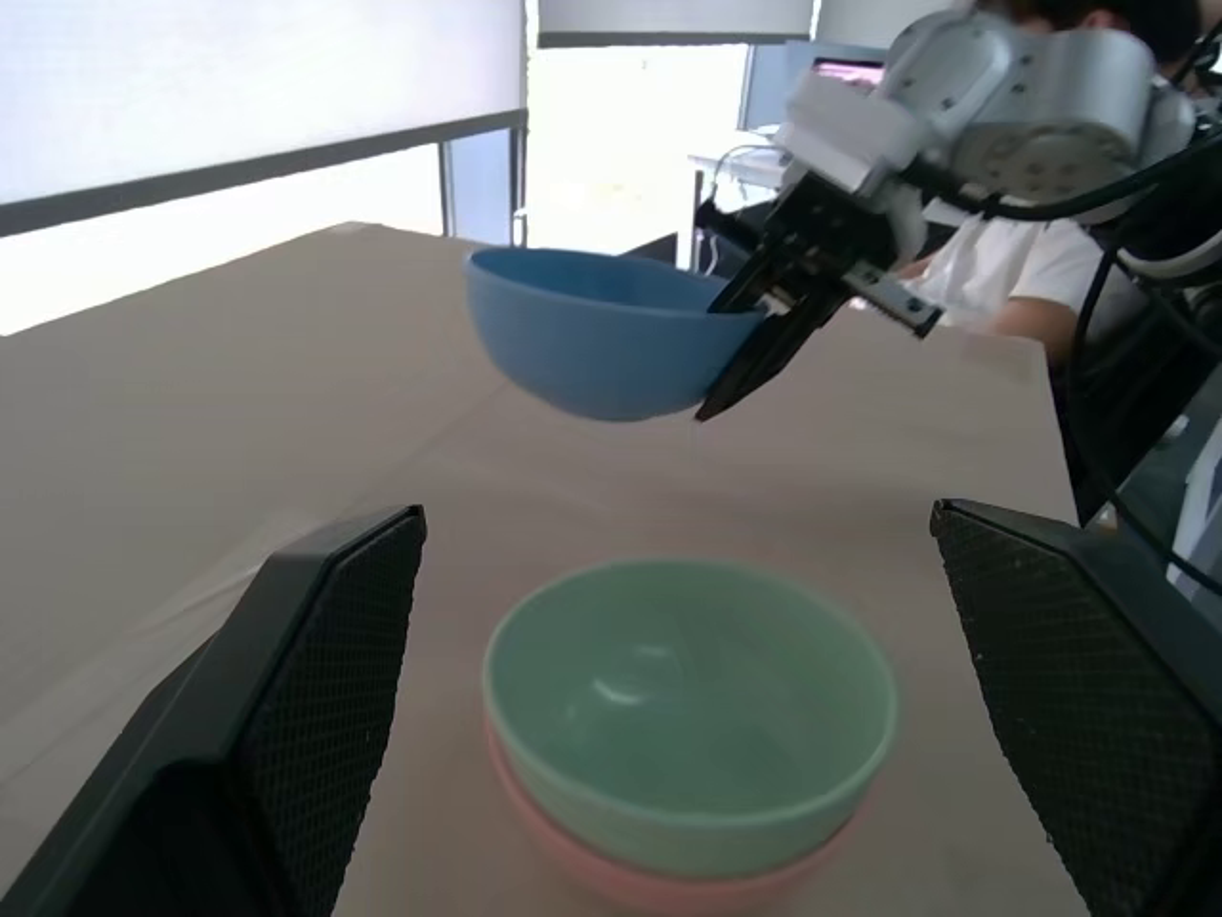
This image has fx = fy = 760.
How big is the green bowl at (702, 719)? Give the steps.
Actual span: about 12.3 cm
Opposite edges: (489, 719), (896, 719)
Span in pixels = 896 - 489 = 407 px
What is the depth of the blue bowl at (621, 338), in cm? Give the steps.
Actual span: about 11.1 cm
Opposite edges: (476, 324), (736, 350)
Span in pixels = sqrt((736 - 476)^2 + (350 - 324)^2) = 261 px
Depth = focal length * actual span / span in pixels = 760 * 11.1 / 261 = 32.3 cm
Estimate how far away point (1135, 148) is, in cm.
29.7
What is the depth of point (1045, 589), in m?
0.077
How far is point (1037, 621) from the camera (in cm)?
7.8
